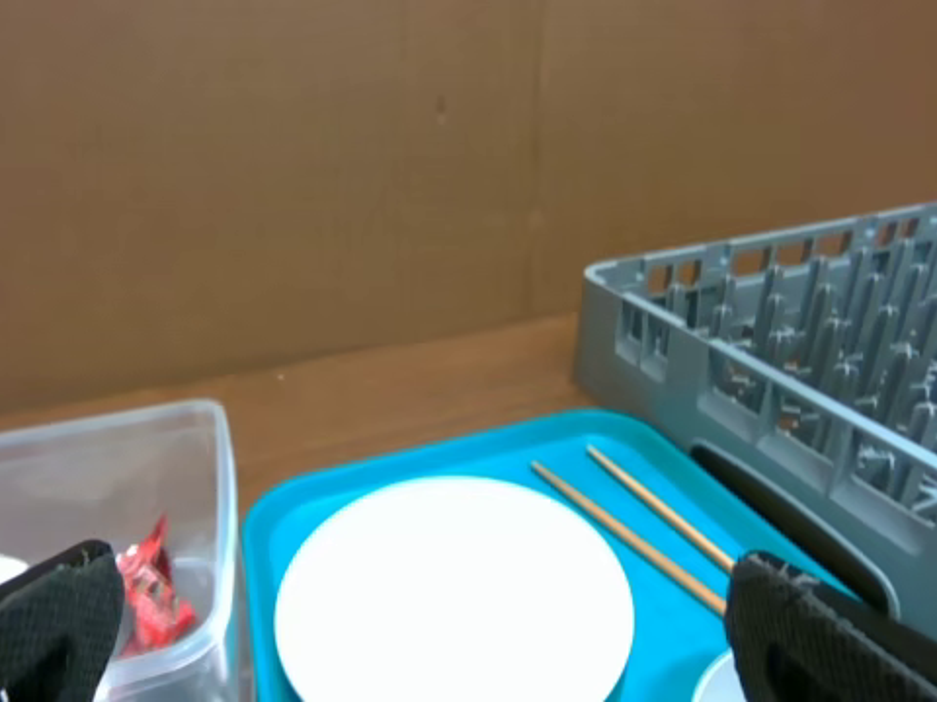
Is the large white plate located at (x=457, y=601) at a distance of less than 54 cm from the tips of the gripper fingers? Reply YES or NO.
YES
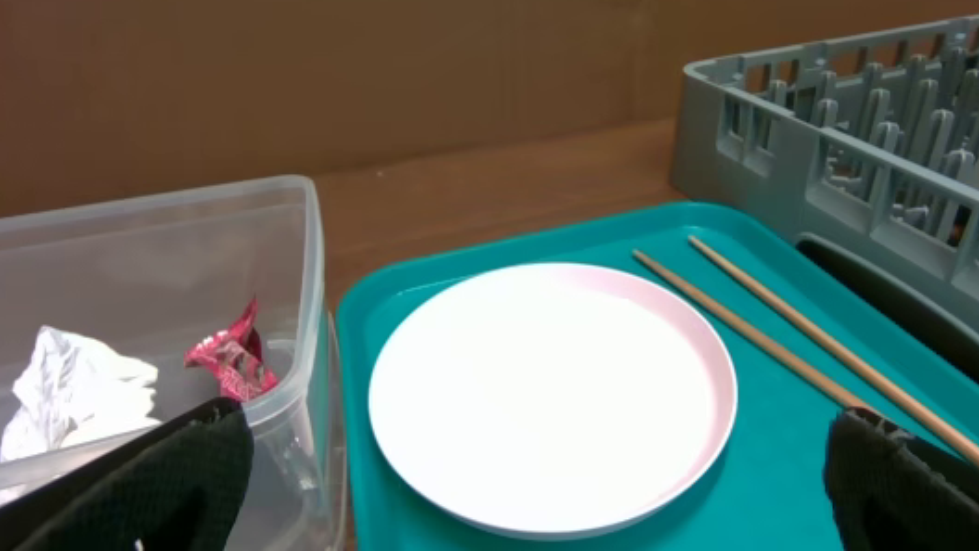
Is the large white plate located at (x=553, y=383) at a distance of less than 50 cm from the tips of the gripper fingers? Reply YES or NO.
YES
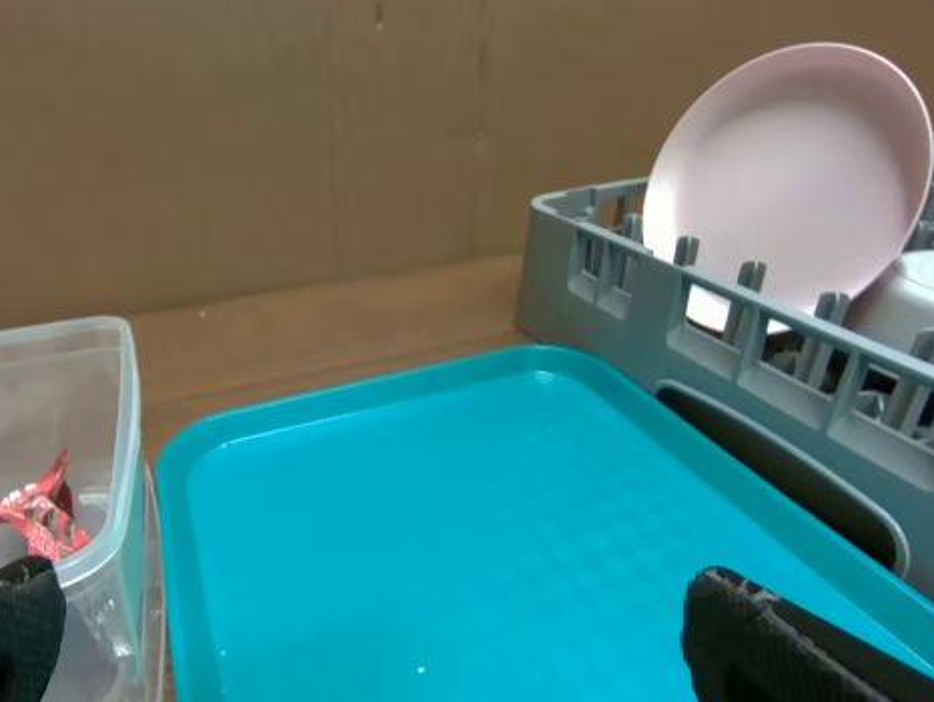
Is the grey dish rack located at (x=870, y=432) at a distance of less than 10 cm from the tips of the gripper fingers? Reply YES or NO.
NO
